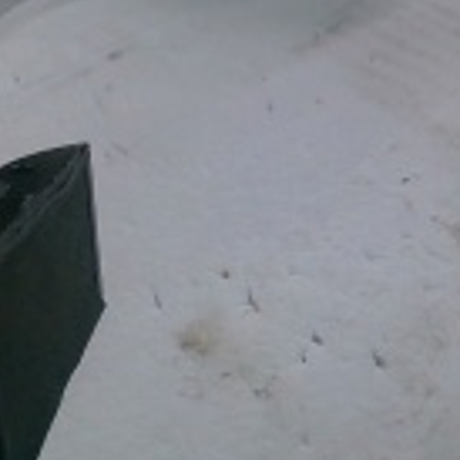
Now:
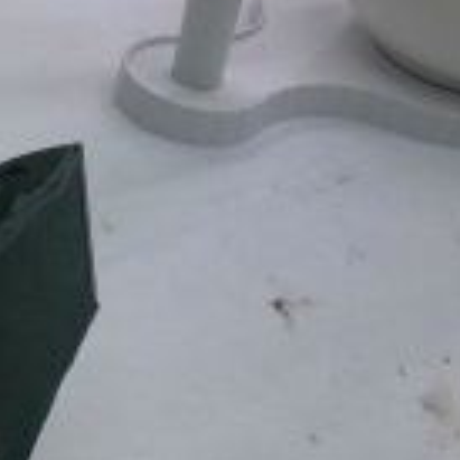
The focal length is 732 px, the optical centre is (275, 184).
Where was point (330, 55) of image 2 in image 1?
out of view
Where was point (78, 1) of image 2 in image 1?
out of view
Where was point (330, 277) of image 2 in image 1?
hidden
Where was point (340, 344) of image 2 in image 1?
hidden
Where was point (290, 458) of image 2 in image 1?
out of view
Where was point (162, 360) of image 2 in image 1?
out of view
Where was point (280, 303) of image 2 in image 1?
out of view
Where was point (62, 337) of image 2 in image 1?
on the gripper
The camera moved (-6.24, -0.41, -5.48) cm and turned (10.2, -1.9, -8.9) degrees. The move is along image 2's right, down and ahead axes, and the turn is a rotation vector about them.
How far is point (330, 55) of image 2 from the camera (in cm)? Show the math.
Same point in image 1: out of view, so can't triangulate
Depth ~ 33.2 cm
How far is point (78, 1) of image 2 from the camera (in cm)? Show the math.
Same point in image 1: out of view, so can't triangulate
Depth ~ 33.7 cm
